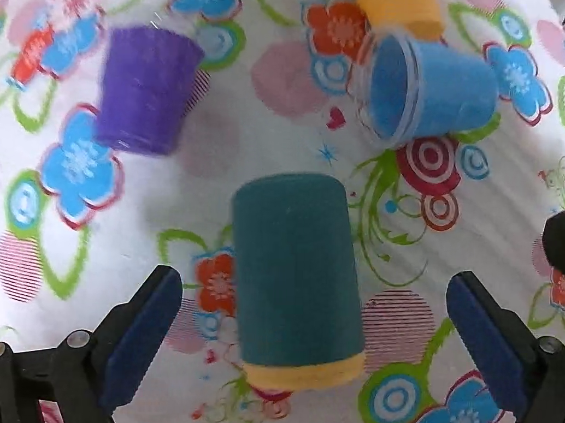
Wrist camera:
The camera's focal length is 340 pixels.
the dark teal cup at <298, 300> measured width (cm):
6.3
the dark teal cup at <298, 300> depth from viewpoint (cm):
15.0
